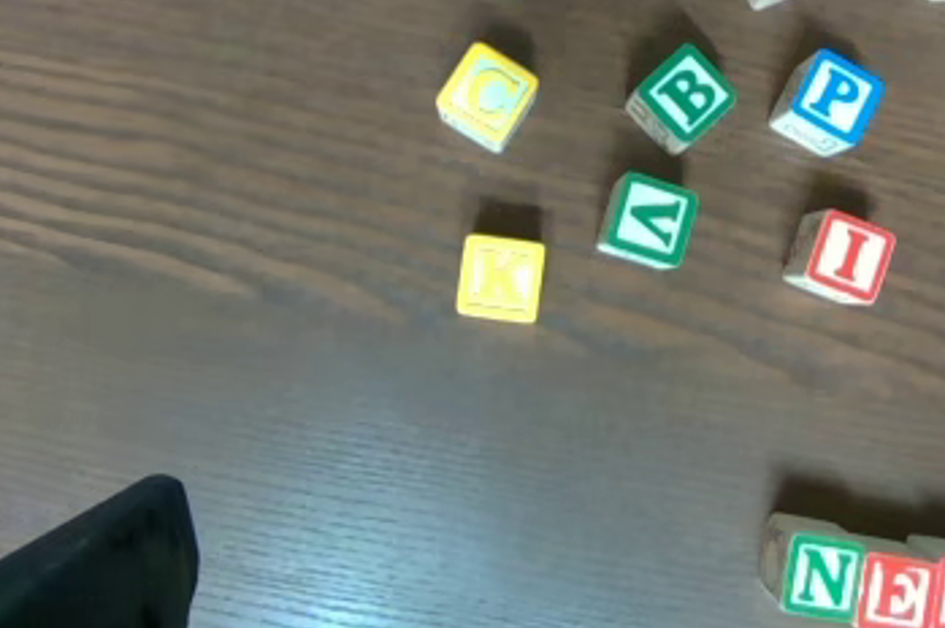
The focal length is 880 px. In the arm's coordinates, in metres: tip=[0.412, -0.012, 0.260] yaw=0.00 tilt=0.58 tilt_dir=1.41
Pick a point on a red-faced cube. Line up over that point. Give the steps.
Red-faced cube: pixel (840, 258)
Spot straight below the gripper: (500, 374)
Error right in the picture ≈ 0.131 m
Error up in the picture ≈ 0.047 m
Picture right, in the arm's axes = (cos(yaw), sin(yaw)) = (cos(0.00), sin(0.00)) = (1.000, 0.000)
Picture up, in the arm's axes = (-sin(yaw), cos(yaw)) = (0.000, 1.000)
Move = error right · picture right + error up · picture up = 0.131 · (1.000, 0.000) + 0.047 · (0.000, 1.000) = (0.131, 0.047) m
Goal = tip + move = (0.412, -0.012) + (0.131, 0.047) = (0.543, 0.035) m
Length of the move = √(0.131² + 0.047²) = 0.139 m
Lined up before moving (within 0.02 m)? 0.139 ≥ 0.02, so no
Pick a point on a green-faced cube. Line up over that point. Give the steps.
Green-faced cube: pixel (678, 104)
Spot straight below the gripper: (500, 374)
Error right in the picture ≈ 0.066 m
Error up in the picture ≈ 0.106 m
Picture right, in the arm's axes = (cos(yaw), sin(yaw)) = (cos(0.00), sin(0.00)) = (1.000, 0.000)
Picture up, in the arm's axes = (-sin(yaw), cos(yaw)) = (0.000, 1.000)
Move = error right · picture right + error up · picture up = 0.066 · (1.000, 0.000) + 0.106 · (0.000, 1.000) = (0.066, 0.106) m
Goal = tip + move = (0.412, -0.012) + (0.066, 0.106) = (0.478, 0.094) m
Length of the move = √(0.066² + 0.106²) = 0.125 m
Lined up before moving (within 0.02 m)? 0.125 ≥ 0.02, so no
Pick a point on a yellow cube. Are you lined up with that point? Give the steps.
Yellow cube: pixel (486, 98)
Spot straight below the gripper: (500, 374)
Error right in the picture ≈ -0.008 m
Error up in the picture ≈ 0.106 m
Picture right, in the arm's axes = (cos(yaw), sin(yaw)) = (cos(0.00), sin(0.00)) = (1.000, 0.000)
Picture up, in the arm's axes = (-sin(yaw), cos(yaw)) = (0.000, 1.000)
Move = error right · picture right + error up · picture up = -0.008 · (1.000, 0.000) + 0.106 · (0.000, 1.000) = (-0.008, 0.106) m
Goal = tip + move = (0.412, -0.012) + (-0.008, 0.106) = (0.404, 0.094) m
Length of the move = √((-0.008)² + 0.106²) = 0.106 m
Lined up (within 0.02 m)? 0.106 ≥ 0.02, so no
